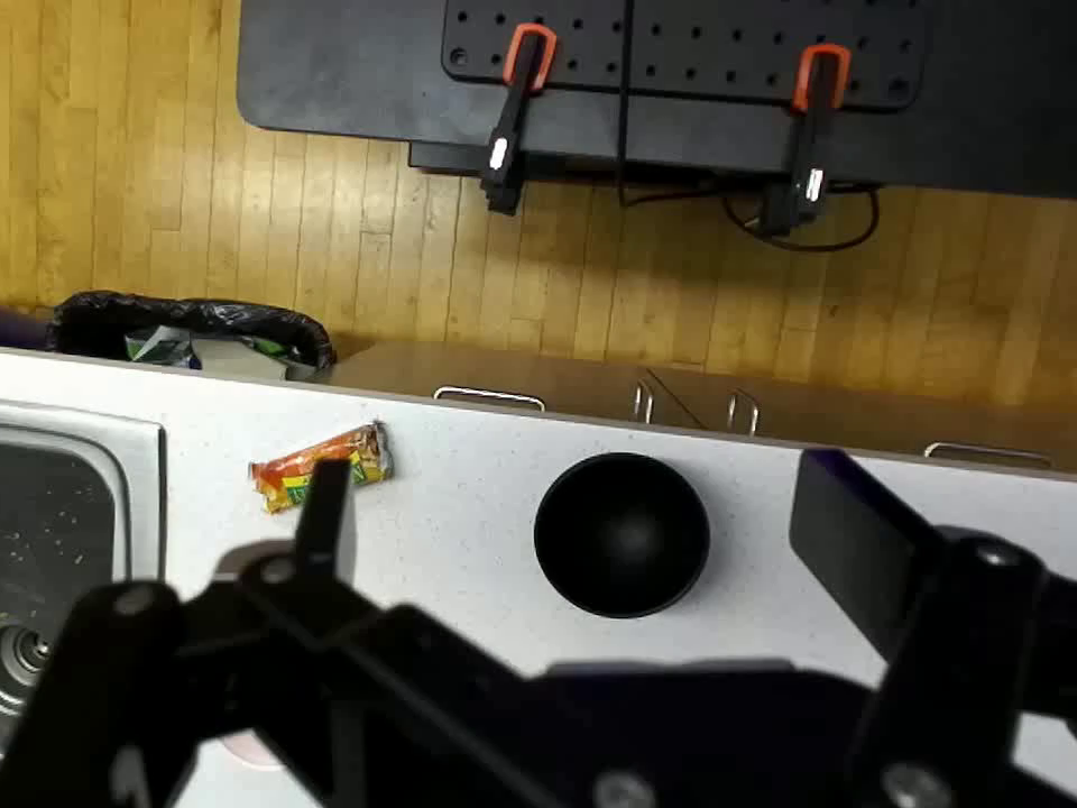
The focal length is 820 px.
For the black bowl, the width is 12.8 centimetres.
